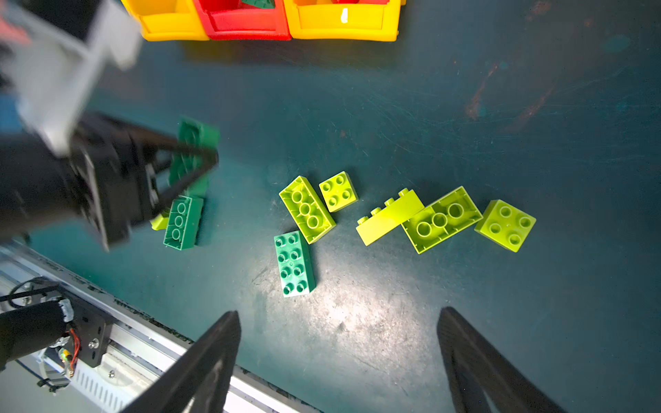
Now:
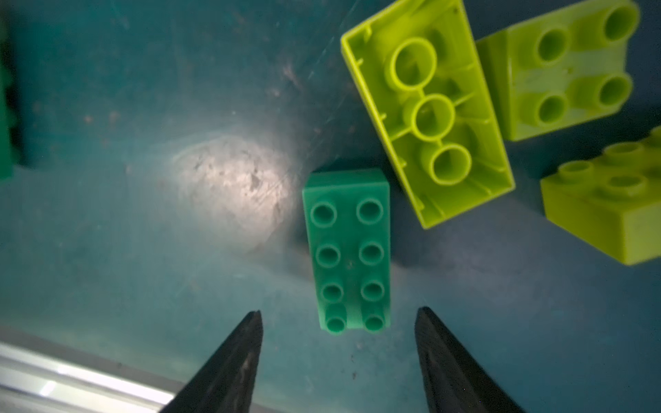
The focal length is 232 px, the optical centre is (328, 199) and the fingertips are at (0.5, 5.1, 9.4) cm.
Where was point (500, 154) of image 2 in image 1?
[327, 216]
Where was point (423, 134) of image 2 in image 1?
[303, 214]
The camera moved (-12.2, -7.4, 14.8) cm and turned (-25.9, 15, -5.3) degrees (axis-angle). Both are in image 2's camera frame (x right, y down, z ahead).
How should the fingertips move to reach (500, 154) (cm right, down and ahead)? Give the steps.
Same point in image 1: (327, 216)
Lens distortion: small
Without the rotation = (327, 216) rotated by (25.9, -15, 5.3) degrees = (265, 101)
Parallax in x = 265 - 500 = -235 px
Pixels from centre = 265 - 328 = -63 px
Depth = (focal length * move right - pixels from centre * move ahead) / parallax = (232 * (-12.2) - (-63) * 14.8) / (-235) = (-2830.4 - (-932.4)) / (-235) = -1898 / (-235) = 8.1 cm
Right of the camera = (x - centre x) * depth / focal length = (500 - 328) * 8.1 / 232 = 6.0 cm
Down from the camera = (y - centre y) * depth / focal length = (154 - 199) * 8.1 / 232 = -1.6 cm
Offset = (right, down, depth) - fingertips = (6.0, -1.6, 8.1) - (0.5, 5.1, 9.4) = (5.5, -6.7, -1.3) cm
If I closed now, would that point be between the fingertips? no
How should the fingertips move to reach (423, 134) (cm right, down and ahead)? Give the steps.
Same point in image 1: (303, 214)
Lens distortion: small
Without the rotation = (303, 214) rotated by (25.9, -15, 5.3) degrees = (236, 95)
Parallax in x = 236 - 423 = -187 px
Pixels from centre = 236 - 328 = -92 px
Depth = (focal length * move right - pixels from centre * move ahead) / parallax = (232 * (-12.2) - (-92) * 14.8) / (-187) = (-2830.4 - (-1361.6)) / (-187) = -1468.8 / (-187) = 7.9 cm
Right of the camera = (x - centre x) * depth / focal length = (423 - 328) * 7.9 / 232 = 3.2 cm
Down from the camera = (y - centre y) * depth / focal length = (134 - 199) * 7.9 / 232 = -2.2 cm
Offset = (right, down, depth) - fingertips = (3.2, -2.2, 7.9) - (0.5, 5.1, 9.4) = (2.7, -7.3, -1.5) cm
If I closed now, would that point be between the fingertips? no
